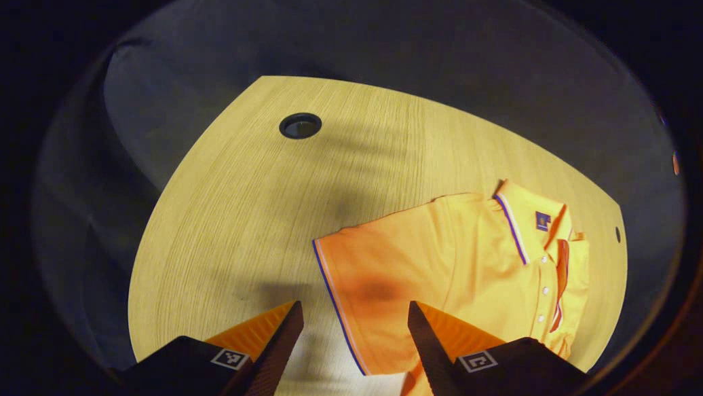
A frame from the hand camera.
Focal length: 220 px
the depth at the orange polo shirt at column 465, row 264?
The camera is 189 mm from the orange polo shirt at column 465, row 264.

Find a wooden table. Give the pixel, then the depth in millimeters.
column 249, row 203, 214 mm

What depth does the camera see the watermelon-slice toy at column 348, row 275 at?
No watermelon-slice toy in view, so I can't say.

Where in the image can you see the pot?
I can't see the pot here.

